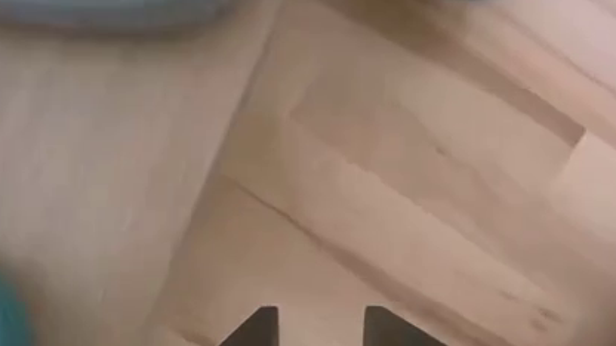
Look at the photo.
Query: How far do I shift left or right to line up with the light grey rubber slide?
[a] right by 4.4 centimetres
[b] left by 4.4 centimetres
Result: b
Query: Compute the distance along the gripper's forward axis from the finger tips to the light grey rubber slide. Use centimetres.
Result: 2.3 centimetres.
